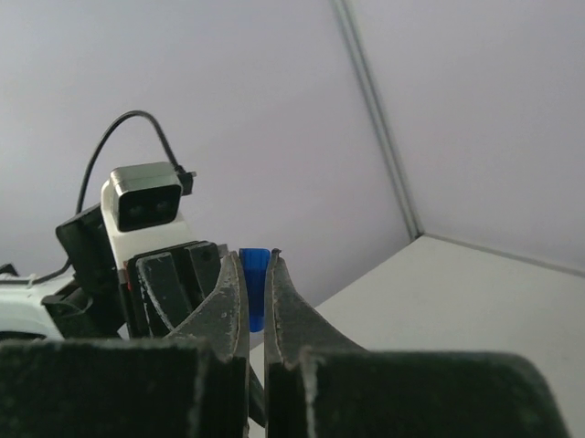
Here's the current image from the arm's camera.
- distance camera to the spot at pixel (233, 343): 73 mm.
- farther object (the spot at pixel (397, 385) | the spot at pixel (450, 147)): The spot at pixel (450, 147).
- the spot at pixel (452, 95) range from camera: 784 mm.
- depth order the spot at pixel (326, 300) vs the spot at pixel (359, 342) - farther: The spot at pixel (326, 300).
- the spot at pixel (1, 411) depth: 29 mm.
- direct distance the spot at pixel (1, 411)–the spot at pixel (326, 300): 928 mm.
